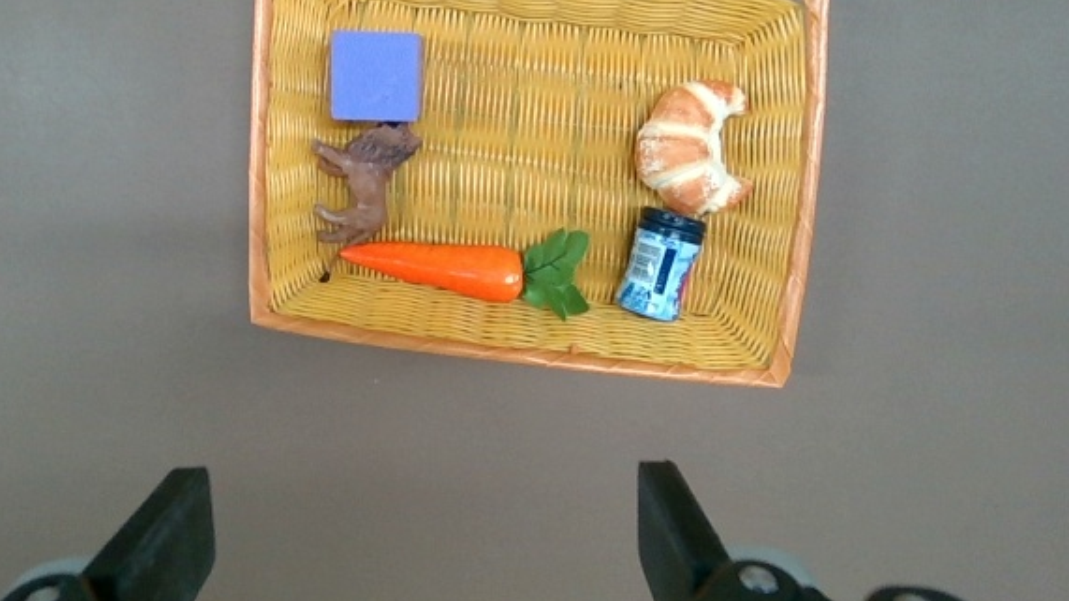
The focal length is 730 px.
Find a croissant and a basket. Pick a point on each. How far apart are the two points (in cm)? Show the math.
Croissant: pixel (678, 152), depth ≈ 51.6 cm
Basket: pixel (553, 47), depth ≈ 55.7 cm
Offset across the image ≈ 11.9 cm
Depth offset = 55.7 − 51.6 = 4.1 cm
Straight-line distance = √(offset across the image² + depth offset²) = √(11.9² + 4.1²) = 12.6 cm
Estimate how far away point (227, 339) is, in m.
0.593
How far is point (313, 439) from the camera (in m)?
0.597
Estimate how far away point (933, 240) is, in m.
0.559
